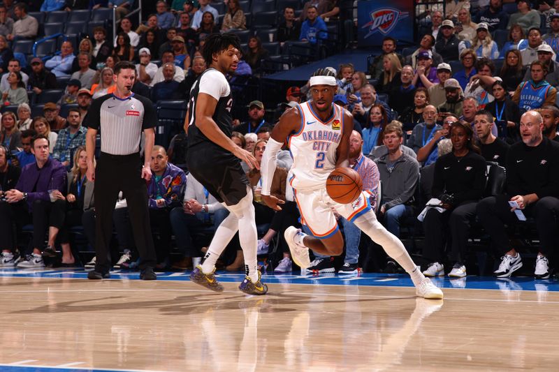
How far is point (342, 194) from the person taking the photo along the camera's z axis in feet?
18.4

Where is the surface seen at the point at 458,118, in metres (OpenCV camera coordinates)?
(2.17, -0.82, 9.45)

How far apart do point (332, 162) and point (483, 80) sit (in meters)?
4.72

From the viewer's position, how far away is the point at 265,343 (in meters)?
4.13

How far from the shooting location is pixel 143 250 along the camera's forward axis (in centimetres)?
789

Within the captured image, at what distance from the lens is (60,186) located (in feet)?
33.6

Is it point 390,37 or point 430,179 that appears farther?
point 390,37

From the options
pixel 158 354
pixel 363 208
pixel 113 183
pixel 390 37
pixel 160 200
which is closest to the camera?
pixel 158 354

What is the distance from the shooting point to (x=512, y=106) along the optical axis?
31.3 ft

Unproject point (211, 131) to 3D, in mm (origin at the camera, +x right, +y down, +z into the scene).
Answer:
(-511, -408, 5824)

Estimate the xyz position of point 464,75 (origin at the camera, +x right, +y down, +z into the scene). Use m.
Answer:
(2.59, -1.55, 10.89)

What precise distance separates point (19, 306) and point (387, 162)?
15.8 feet

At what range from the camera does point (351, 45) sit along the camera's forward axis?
14891mm

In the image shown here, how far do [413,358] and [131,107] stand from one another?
192 inches

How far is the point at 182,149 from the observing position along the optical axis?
11.1m

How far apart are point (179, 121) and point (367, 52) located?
413 cm

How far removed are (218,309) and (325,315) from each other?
803mm

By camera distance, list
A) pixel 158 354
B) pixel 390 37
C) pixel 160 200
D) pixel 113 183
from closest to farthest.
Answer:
pixel 158 354
pixel 113 183
pixel 160 200
pixel 390 37

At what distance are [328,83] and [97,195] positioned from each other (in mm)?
3045

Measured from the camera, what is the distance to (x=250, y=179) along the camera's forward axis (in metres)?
9.42

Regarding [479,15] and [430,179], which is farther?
[479,15]

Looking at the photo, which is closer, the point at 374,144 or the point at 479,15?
the point at 374,144

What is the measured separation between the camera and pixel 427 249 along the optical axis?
26.9 feet
